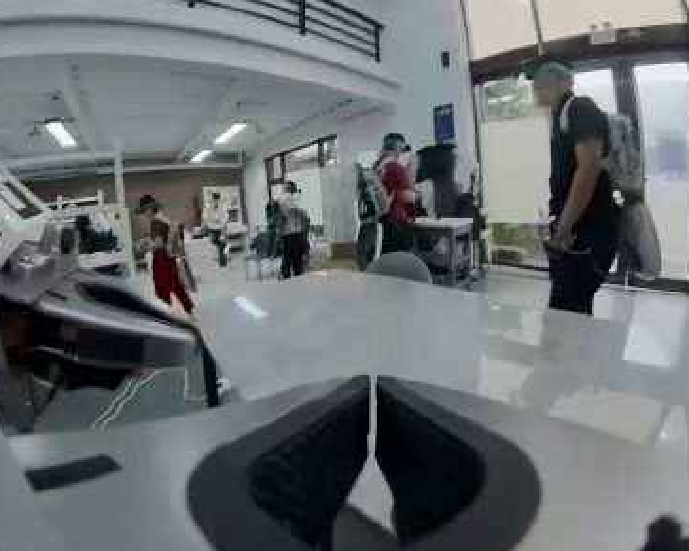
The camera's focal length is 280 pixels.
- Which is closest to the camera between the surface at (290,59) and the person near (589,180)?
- The person near (589,180).
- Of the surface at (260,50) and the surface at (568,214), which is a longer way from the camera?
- The surface at (260,50).
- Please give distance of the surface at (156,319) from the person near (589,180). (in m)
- Approximately 1.32 metres.
